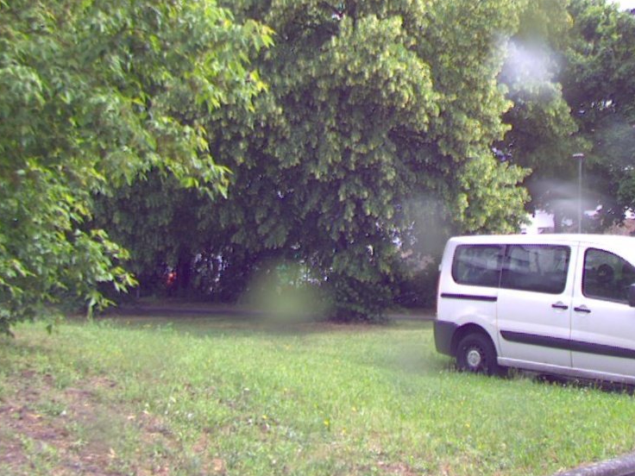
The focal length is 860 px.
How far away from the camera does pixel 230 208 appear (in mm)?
20234

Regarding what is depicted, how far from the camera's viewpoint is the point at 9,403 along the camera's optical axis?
5050mm

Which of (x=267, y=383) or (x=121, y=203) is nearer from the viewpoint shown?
(x=267, y=383)

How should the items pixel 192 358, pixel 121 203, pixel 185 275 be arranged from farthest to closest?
pixel 185 275 → pixel 121 203 → pixel 192 358

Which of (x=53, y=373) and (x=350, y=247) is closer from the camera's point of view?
(x=53, y=373)

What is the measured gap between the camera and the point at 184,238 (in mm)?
22545

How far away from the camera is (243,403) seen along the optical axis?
6.69 metres

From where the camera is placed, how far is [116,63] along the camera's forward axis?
18.6 ft

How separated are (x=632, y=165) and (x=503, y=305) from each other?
1620cm

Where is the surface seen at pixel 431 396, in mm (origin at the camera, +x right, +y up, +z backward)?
(1094, -1459, -8172)

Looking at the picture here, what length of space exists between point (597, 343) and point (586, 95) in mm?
19456

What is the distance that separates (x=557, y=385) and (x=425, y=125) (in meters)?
9.72

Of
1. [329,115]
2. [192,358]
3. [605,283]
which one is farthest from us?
[329,115]

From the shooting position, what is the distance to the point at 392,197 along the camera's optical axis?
736 inches

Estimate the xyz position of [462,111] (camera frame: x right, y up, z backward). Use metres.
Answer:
(3.10, 2.60, -18.53)

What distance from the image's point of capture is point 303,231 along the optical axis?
2027 cm

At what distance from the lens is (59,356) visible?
703cm

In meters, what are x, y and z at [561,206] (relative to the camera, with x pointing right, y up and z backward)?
(8.13, 1.00, -28.76)

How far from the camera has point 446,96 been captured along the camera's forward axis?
61.1 feet

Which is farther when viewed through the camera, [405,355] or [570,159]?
[570,159]

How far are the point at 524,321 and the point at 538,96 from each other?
50.0 feet

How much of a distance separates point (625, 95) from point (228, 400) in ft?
77.7

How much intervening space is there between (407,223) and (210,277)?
15968 mm
